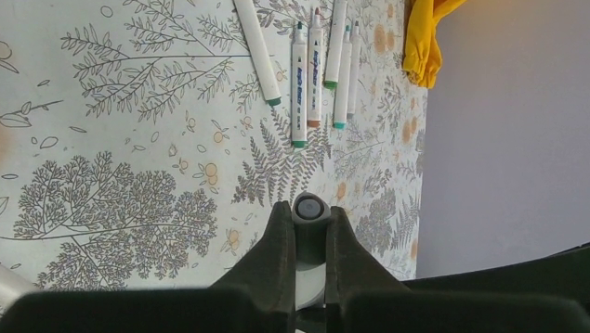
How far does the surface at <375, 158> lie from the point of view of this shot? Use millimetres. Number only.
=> 546
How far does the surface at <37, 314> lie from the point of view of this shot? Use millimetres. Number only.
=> 34
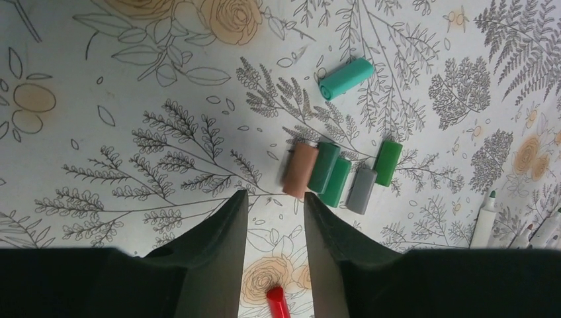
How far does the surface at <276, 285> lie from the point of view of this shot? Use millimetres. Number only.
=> 196
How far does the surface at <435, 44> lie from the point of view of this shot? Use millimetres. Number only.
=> 187
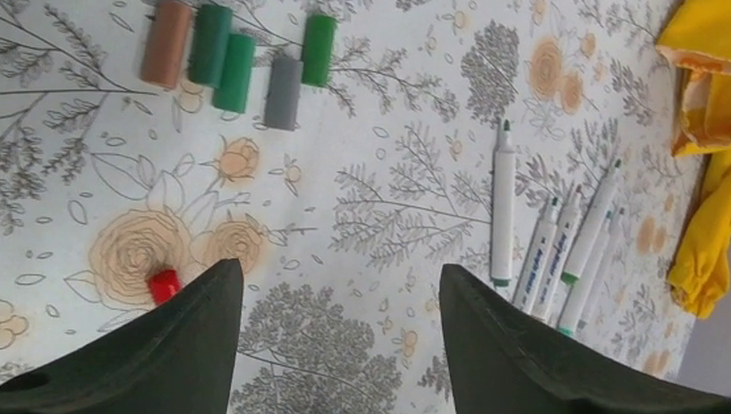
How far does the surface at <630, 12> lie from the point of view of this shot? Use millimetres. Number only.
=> 447
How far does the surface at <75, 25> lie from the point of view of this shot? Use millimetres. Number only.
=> 188
